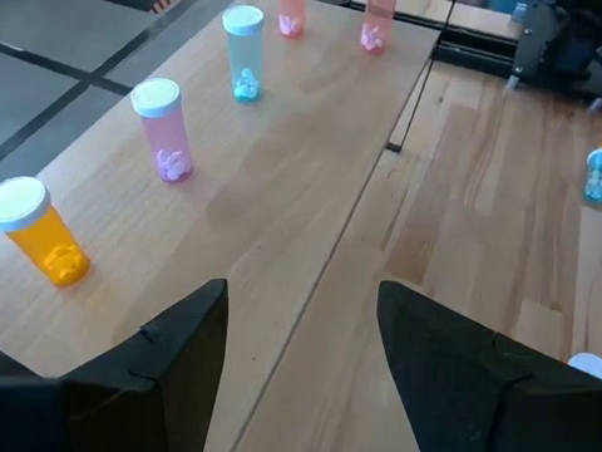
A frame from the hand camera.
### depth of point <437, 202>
45.3 cm.

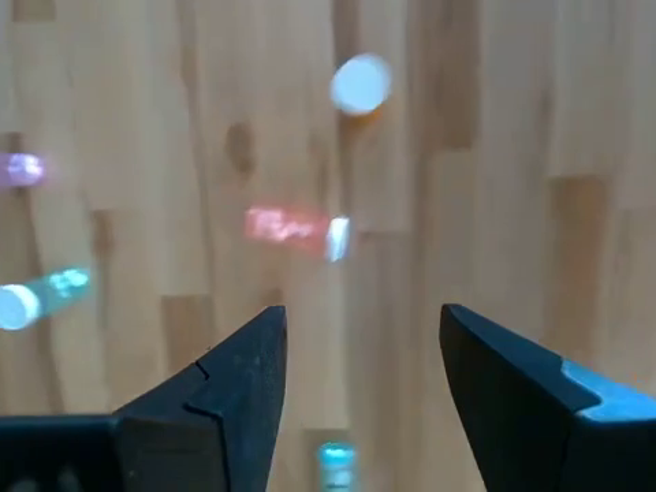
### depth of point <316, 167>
28.8 cm.

